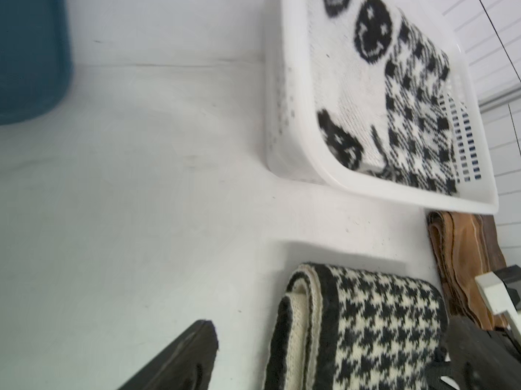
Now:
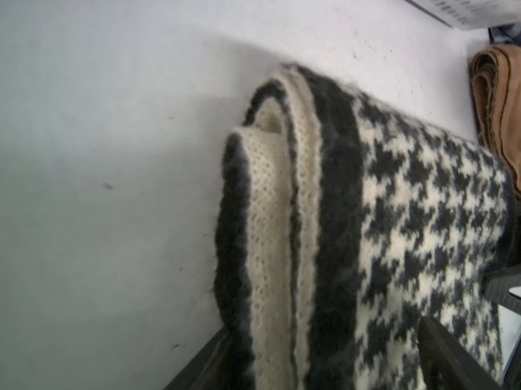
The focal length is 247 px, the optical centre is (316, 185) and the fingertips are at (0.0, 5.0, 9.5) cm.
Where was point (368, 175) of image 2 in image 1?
[341, 318]
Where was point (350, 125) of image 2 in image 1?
[334, 296]
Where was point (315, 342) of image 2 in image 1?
out of view
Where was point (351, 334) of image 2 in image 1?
out of view
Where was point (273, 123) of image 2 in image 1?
[302, 288]
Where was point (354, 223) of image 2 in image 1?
[333, 342]
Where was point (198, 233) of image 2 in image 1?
[263, 339]
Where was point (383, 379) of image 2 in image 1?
out of view
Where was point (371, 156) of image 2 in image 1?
[344, 308]
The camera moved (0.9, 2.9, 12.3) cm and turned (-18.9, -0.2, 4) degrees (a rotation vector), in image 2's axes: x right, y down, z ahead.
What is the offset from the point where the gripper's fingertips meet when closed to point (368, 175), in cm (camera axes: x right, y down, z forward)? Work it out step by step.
Same point in image 1: (341, 318)
Lens distortion: small, but non-square pixels can throw off triangulation
Depth: about 8.0 cm
Right of the camera = (x - centre x) * depth / focal length = (368 - 316) * 8.0 / 247 = 1.7 cm
Down from the camera = (y - centre y) * depth / focal length = (175 - 185) * 8.0 / 247 = -0.3 cm
Offset = (right, down, depth) - fingertips = (1.7, -0.3, 8.0) - (0.0, 5.0, 9.5) = (1.7, -5.3, -1.5) cm
Between the fingers? no
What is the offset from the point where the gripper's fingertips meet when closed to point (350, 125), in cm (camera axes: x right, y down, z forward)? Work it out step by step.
Same point in image 1: (334, 296)
Lens distortion: small, but non-square pixels can throw off triangulation
Depth: about 7.7 cm
Right of the camera = (x - centre x) * depth / focal length = (350 - 316) * 7.7 / 247 = 1.1 cm
Down from the camera = (y - centre y) * depth / focal length = (125 - 185) * 7.7 / 247 = -1.9 cm
Offset = (right, down, depth) - fingertips = (1.1, -1.9, 7.7) - (0.0, 5.0, 9.5) = (1.1, -6.9, -1.8) cm
Between the fingers? no
